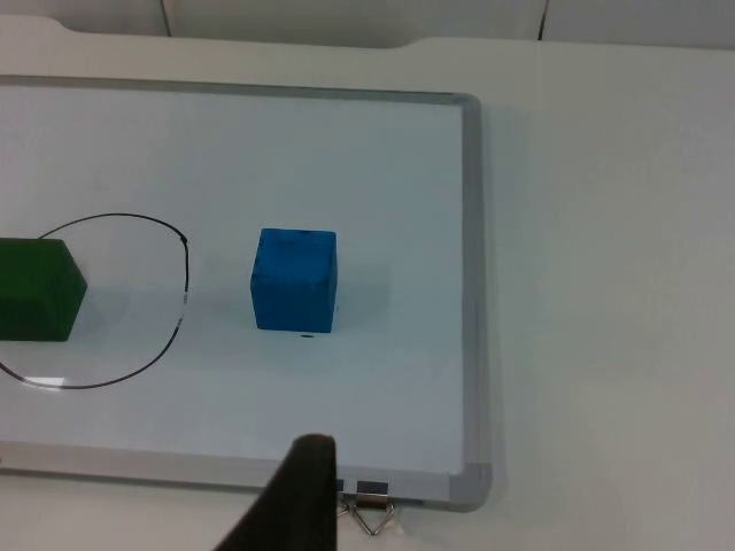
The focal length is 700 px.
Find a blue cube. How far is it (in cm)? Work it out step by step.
Location: (295, 280)
Edge pixels: (291, 330), (296, 229)
Size in pixels = sqrt((296 - 291)^2 + (330 - 229)^2) = 101 px
True size ≈ 6.7 cm
Depth = focal length * true size / size in pixels = 700 * 6.7 / 101 = 46.4 cm
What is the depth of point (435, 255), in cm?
50.9
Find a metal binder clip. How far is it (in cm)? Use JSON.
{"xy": [372, 507], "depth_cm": 39.3}
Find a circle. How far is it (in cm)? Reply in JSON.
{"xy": [183, 301], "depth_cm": 48.7}
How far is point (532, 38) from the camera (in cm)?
73.1
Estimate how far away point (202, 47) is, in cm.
70.0
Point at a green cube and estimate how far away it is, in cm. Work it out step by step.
Location: (40, 289)
Edge pixels: (43, 239), (43, 341)
Size in pixels = 341 - 239 = 102 px
True size ≈ 6.6 cm
Depth = focal length * true size / size in pixels = 700 * 6.6 / 102 = 45.3 cm
